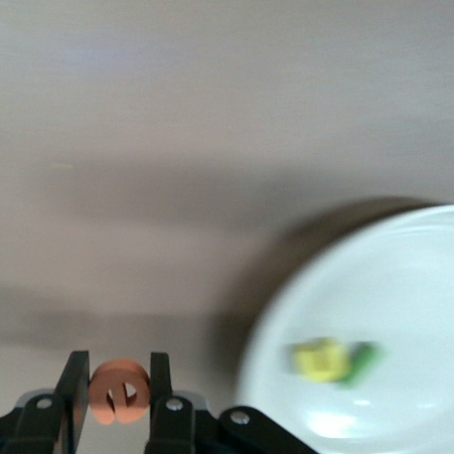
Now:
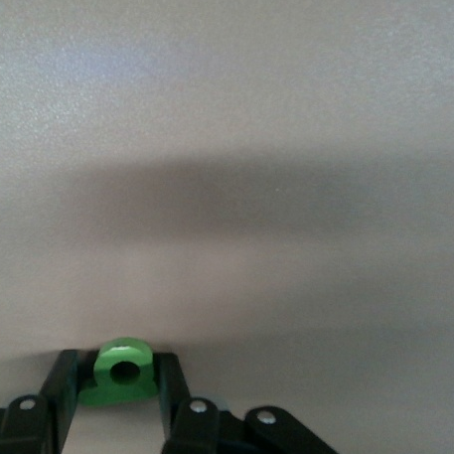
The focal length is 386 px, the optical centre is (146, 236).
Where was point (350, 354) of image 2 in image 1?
out of view
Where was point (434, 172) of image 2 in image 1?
out of view
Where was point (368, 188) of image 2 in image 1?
out of view
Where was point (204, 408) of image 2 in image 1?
on the gripper
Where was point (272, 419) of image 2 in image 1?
on the gripper
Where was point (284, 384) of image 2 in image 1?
out of view
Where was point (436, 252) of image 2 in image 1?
out of view
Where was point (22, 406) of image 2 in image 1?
on the gripper
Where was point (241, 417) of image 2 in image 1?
on the gripper
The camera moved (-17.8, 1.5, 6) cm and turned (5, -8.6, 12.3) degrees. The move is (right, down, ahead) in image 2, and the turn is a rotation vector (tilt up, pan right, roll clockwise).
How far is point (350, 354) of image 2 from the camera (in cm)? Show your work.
Same point in image 1: out of view, so can't triangulate
Depth by eye ≈ 15.2 cm
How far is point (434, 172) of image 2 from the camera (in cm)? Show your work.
Same point in image 1: out of view, so can't triangulate
Depth by eye ≈ 13.5 cm
